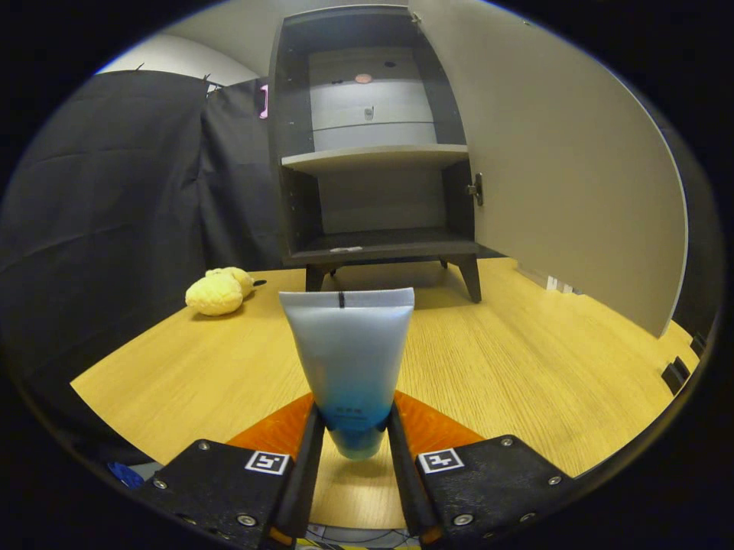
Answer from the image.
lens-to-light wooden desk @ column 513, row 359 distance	27.5 centimeters
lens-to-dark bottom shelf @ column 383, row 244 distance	46.4 centimeters
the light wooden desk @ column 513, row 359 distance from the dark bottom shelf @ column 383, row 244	31.5 centimeters
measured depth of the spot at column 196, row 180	82.7 centimeters
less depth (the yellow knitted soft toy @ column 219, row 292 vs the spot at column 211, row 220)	The yellow knitted soft toy @ column 219, row 292
